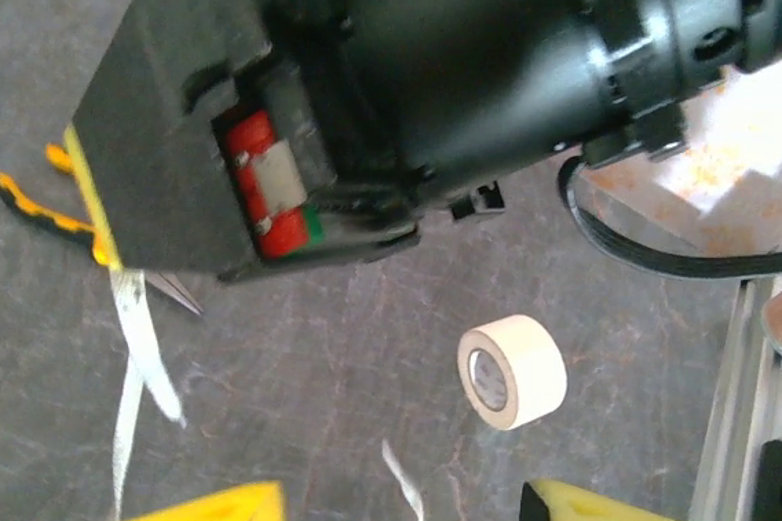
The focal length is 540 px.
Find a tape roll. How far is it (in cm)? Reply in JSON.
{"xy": [512, 372], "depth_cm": 31.7}
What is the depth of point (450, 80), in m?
0.09
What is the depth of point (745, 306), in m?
0.49
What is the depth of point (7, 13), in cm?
43.1
